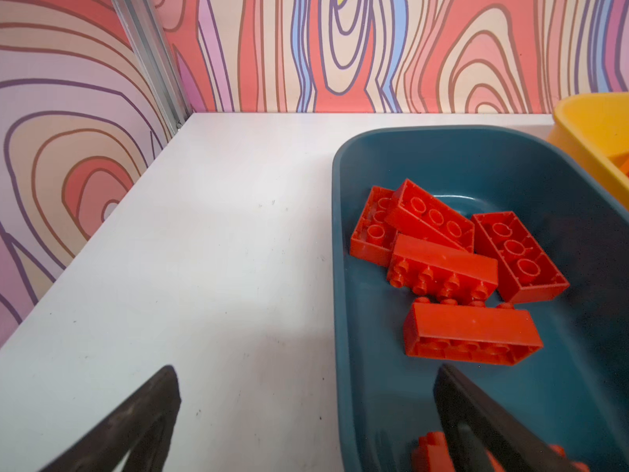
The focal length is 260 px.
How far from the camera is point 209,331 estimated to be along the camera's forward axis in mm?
187

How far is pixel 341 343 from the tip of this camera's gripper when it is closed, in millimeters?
24

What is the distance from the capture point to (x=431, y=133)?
0.220m

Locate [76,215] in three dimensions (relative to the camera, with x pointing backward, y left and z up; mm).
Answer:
(-295, 275, 22)

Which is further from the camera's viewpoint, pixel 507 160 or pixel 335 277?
pixel 507 160

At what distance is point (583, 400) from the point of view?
0.497 ft

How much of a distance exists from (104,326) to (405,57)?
441 millimetres

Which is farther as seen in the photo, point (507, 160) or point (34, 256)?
point (34, 256)

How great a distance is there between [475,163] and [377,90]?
0.224m

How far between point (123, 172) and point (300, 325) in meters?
0.334

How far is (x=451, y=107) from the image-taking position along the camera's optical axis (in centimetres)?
39.8

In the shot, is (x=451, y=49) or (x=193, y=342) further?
(x=451, y=49)

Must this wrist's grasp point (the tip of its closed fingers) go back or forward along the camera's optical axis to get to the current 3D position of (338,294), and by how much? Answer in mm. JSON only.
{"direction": "forward", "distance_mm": 33}

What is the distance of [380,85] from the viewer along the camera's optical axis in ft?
1.280

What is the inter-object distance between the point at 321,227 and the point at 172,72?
360 mm

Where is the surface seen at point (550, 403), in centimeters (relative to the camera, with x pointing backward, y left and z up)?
(-15.2, -13.0, -8.7)

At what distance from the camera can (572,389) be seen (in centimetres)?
15.5

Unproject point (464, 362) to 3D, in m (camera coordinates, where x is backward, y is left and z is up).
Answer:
(-0.169, -0.093, -0.074)

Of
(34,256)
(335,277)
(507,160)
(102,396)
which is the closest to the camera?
(335,277)

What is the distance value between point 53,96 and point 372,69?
15.04 inches

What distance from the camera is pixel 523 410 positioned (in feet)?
0.495

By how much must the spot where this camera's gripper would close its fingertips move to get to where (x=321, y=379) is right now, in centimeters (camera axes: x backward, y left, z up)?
(-7.0, -0.8, -3.3)

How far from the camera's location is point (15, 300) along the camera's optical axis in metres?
0.245

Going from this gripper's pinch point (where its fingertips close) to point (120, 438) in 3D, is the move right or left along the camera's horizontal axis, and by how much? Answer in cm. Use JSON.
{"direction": "left", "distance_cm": 4.7}

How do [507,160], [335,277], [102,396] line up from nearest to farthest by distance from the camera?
[335,277] < [102,396] < [507,160]

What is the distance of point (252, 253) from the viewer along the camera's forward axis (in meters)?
0.229

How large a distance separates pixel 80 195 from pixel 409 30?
44.9 centimetres
